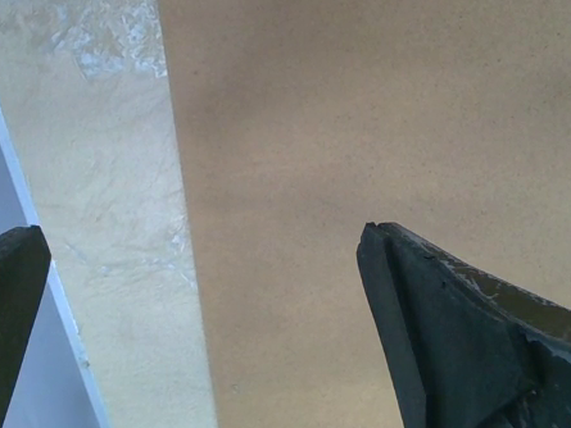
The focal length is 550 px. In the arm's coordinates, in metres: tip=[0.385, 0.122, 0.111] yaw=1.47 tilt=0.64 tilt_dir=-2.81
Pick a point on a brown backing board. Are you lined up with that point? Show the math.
Brown backing board: pixel (466, 10)
Spot straight below the gripper: (281, 150)
Gap right in the image: about 0.067 m
Gap up in the image: about 0.058 m
Image right, in the arm's axes = (cos(yaw), sin(yaw)) = (cos(1.47), sin(1.47)) = (0.101, 0.995)
Image up, in the arm's axes = (-sin(yaw), cos(yaw)) = (-0.995, 0.101)
Move = gap right * image right + gap up * image up = 0.067 * (0.101, 0.995) + 0.058 * (-0.995, 0.101) = (-0.051, 0.073) m
Goal = tip + move = (0.385, 0.122) + (-0.051, 0.073) = (0.334, 0.195) m
Distance to move = sqrt((-0.051)^2 + 0.073^2) = 0.089 m
Lined up (within 0.02 m)? 0.089 >= 0.02, so no
